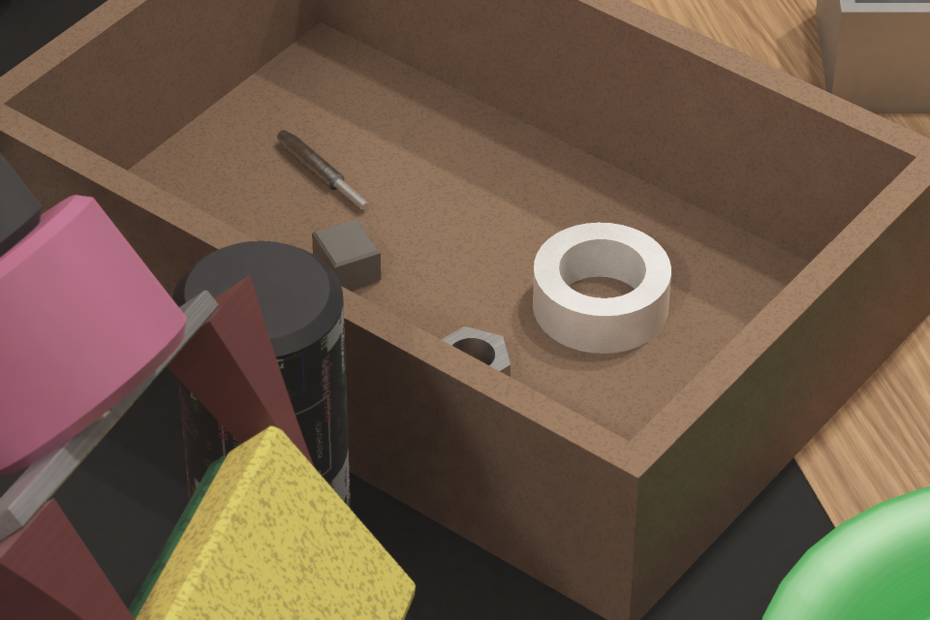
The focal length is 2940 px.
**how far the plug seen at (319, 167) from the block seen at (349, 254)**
roughly 6cm

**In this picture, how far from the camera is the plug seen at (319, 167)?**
roughly 114cm

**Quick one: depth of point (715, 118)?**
roughly 110cm

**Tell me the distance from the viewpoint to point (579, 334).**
roughly 107cm

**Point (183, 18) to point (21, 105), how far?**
roughly 9cm

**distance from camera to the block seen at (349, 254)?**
roughly 109cm

